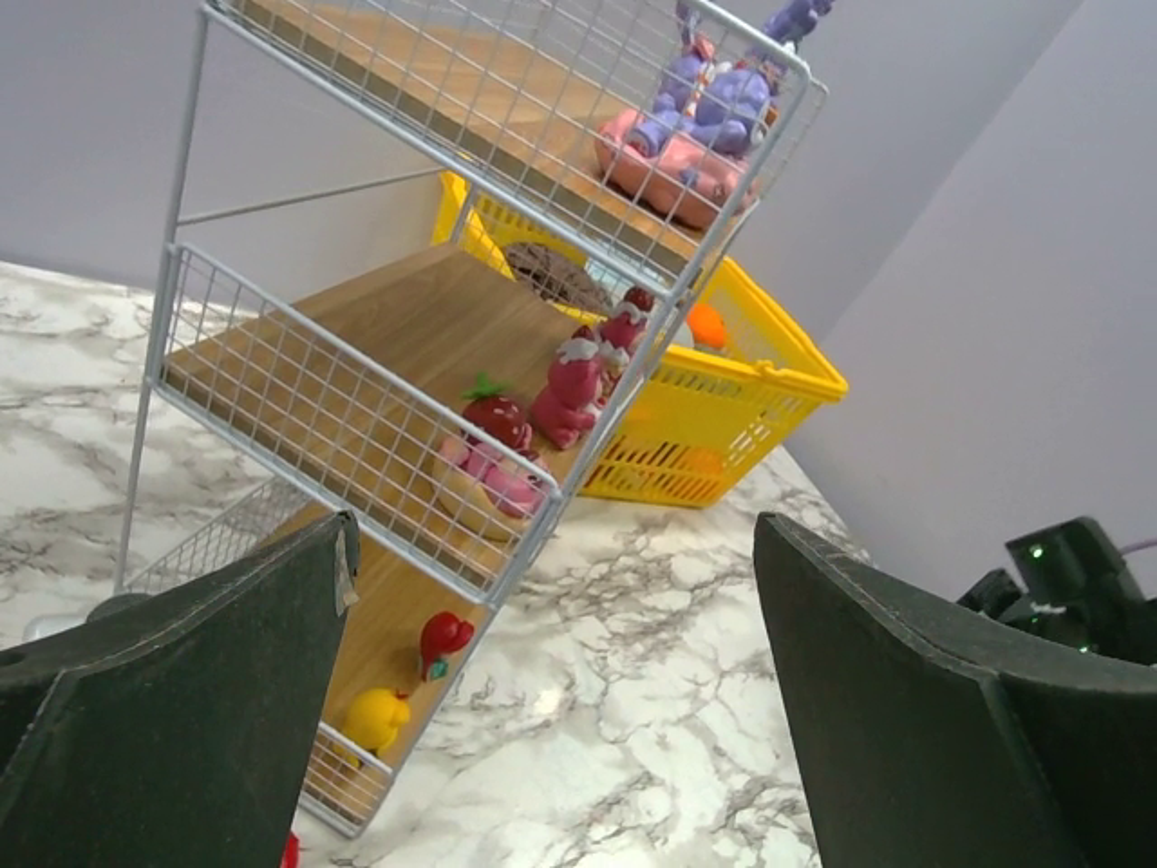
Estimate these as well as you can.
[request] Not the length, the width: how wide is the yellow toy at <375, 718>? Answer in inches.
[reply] 1.4 in.
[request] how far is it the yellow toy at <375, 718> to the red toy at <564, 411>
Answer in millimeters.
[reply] 228 mm.
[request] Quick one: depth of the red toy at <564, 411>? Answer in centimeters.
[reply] 41.1 cm.
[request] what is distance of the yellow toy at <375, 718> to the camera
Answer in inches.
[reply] 17.4 in.
